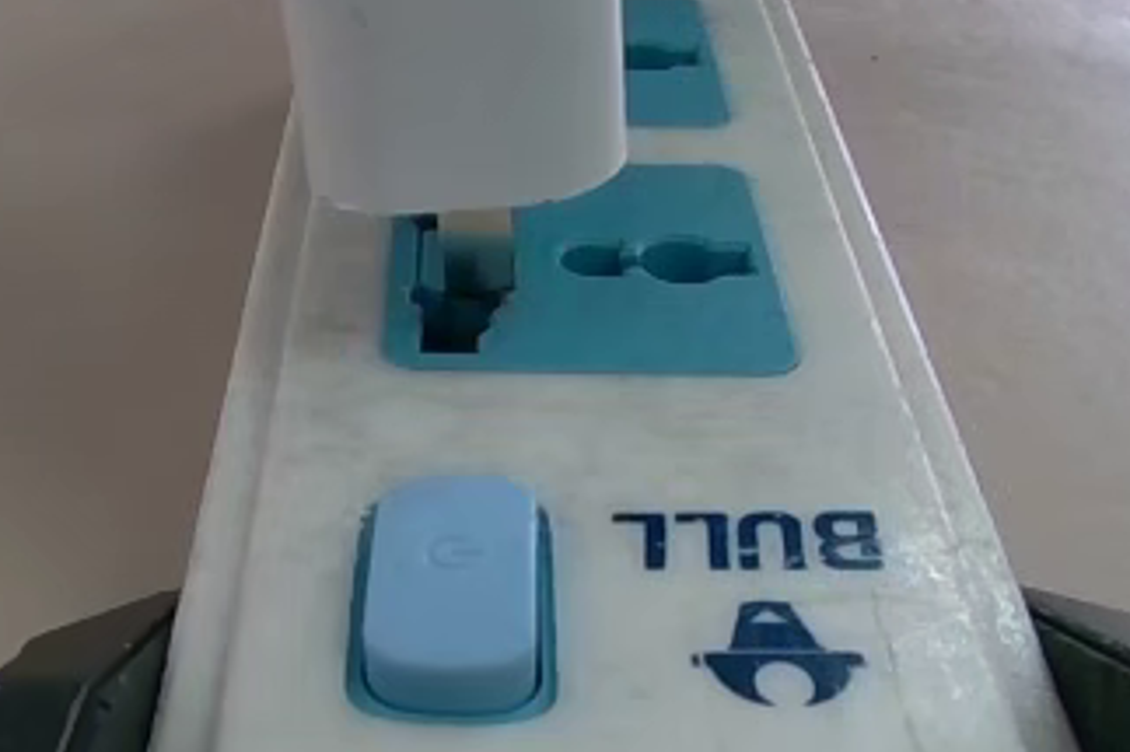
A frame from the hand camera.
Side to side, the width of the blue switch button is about 0.012 meters.
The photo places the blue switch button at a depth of 0.091 meters.
